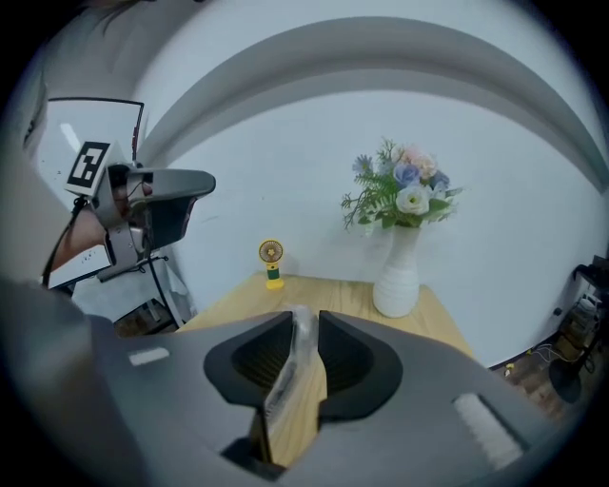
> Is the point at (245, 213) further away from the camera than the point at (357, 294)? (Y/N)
Y.
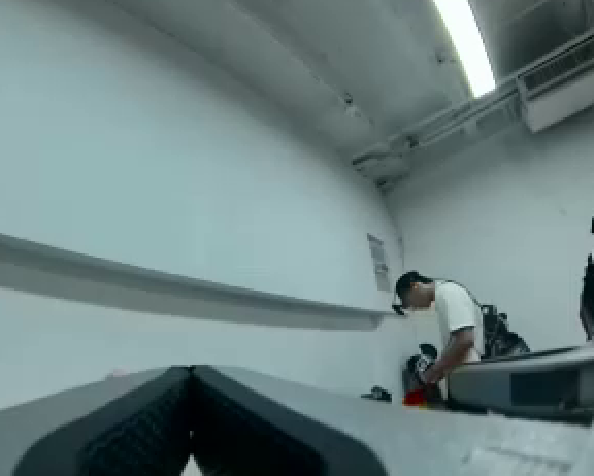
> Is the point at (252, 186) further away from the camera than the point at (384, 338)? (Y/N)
N.
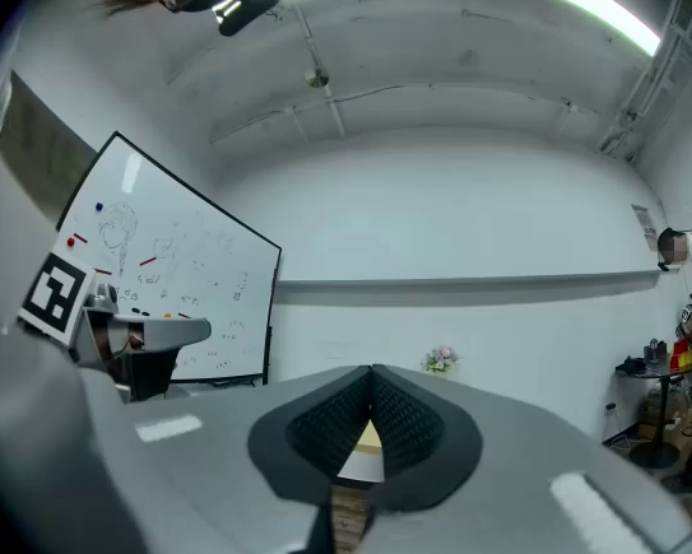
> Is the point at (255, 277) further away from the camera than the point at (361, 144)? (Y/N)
N.
